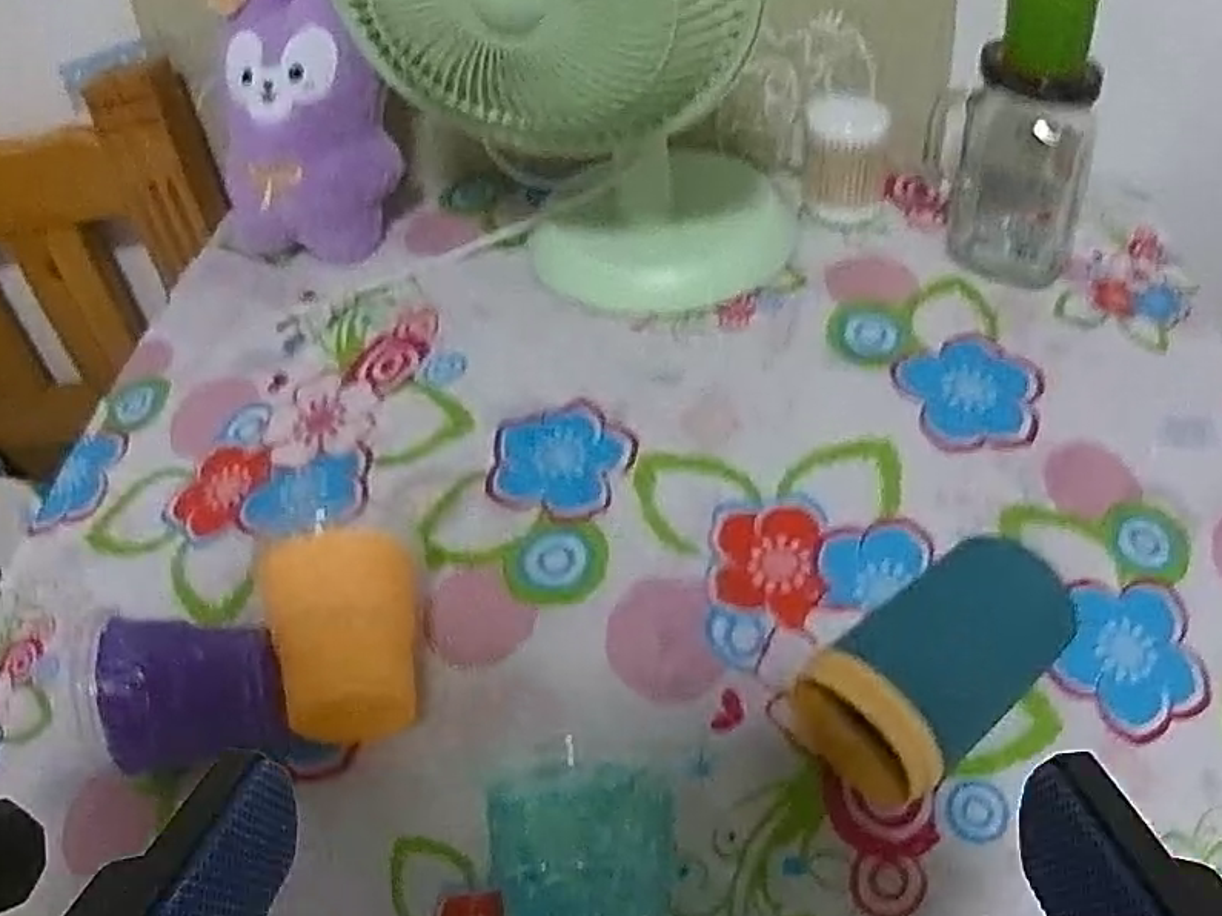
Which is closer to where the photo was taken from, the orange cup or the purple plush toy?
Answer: Should be the orange cup.
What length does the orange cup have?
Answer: 3.5 inches, roughly.
